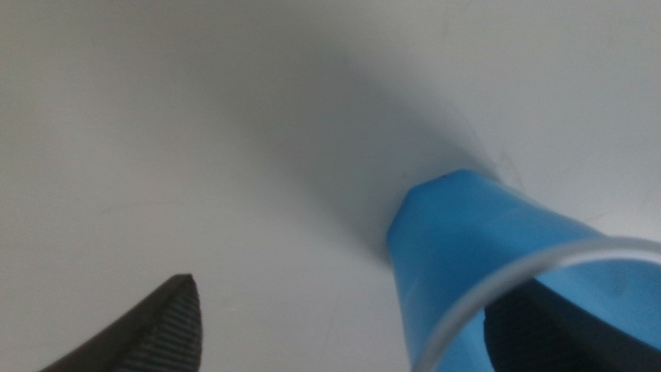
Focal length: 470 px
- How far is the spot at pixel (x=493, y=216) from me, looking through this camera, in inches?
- approximately 5.8 in
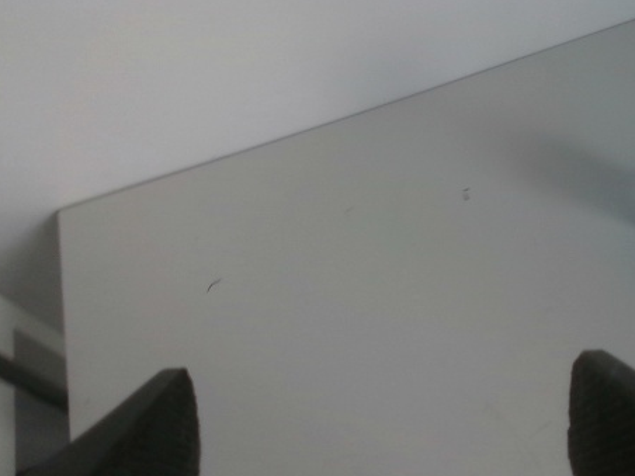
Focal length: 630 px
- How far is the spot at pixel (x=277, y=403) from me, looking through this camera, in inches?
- approximately 20.9 in
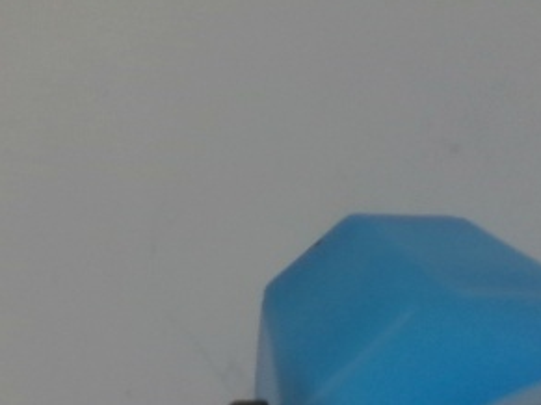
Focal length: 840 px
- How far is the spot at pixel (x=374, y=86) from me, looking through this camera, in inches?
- approximately 10.7 in
